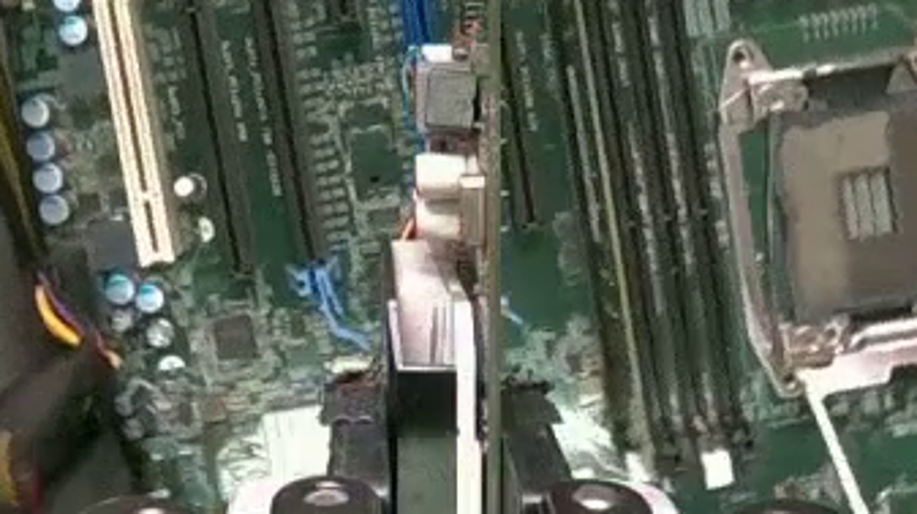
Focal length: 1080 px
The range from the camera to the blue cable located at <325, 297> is 0.298 metres.
